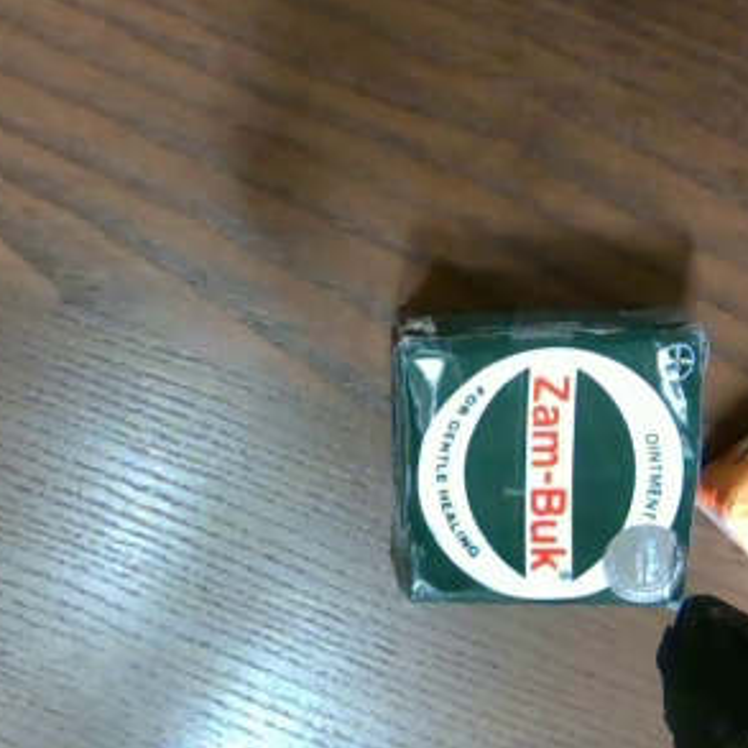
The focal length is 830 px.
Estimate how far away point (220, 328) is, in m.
0.203
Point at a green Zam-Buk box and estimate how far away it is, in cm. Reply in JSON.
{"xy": [545, 402], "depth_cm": 17.2}
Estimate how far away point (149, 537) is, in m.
0.216
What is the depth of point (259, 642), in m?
0.218
